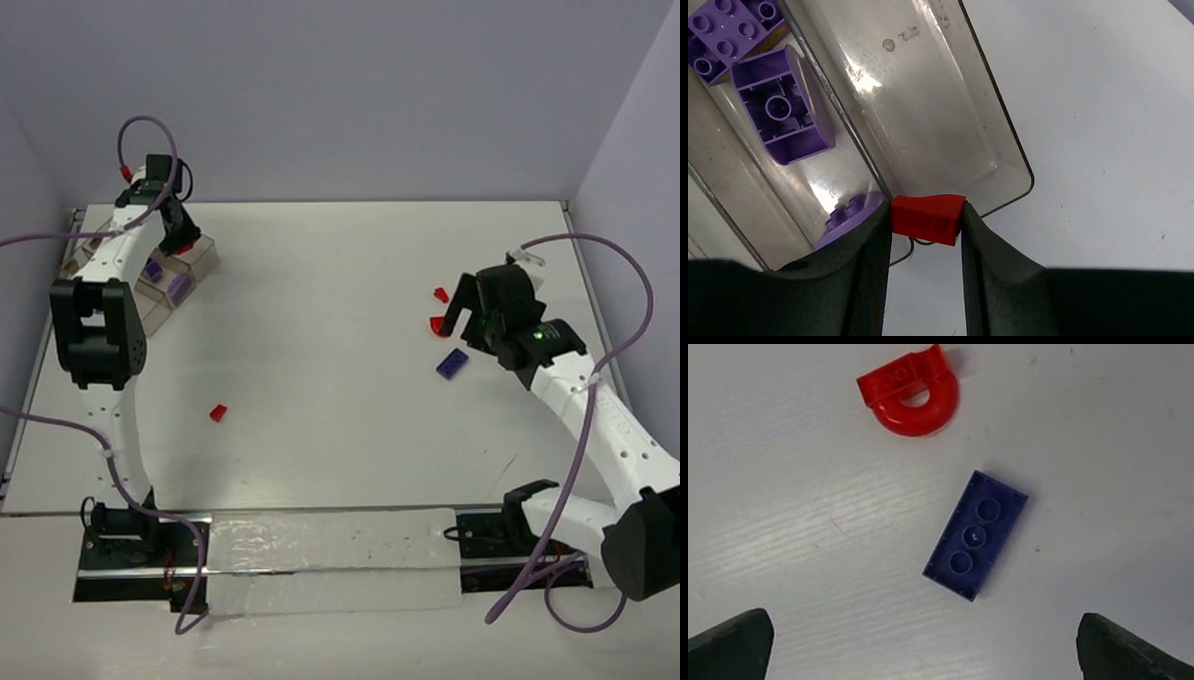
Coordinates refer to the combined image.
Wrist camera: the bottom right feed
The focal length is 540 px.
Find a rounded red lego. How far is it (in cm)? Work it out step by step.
Pixel: (910, 391)
Opposite edges: (874, 414), (955, 377)
Size in the image = √((955 - 874)² + (414 - 377)²) = 89 px
True size ≈ 4.8 cm
Depth = focal length · true size / size in the image = 540 · 4.8 / 89 = 29.1 cm
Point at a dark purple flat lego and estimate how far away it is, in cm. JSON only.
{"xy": [977, 536], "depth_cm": 29.2}
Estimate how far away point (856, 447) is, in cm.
30.9
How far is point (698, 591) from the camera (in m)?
0.340
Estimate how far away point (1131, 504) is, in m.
0.280
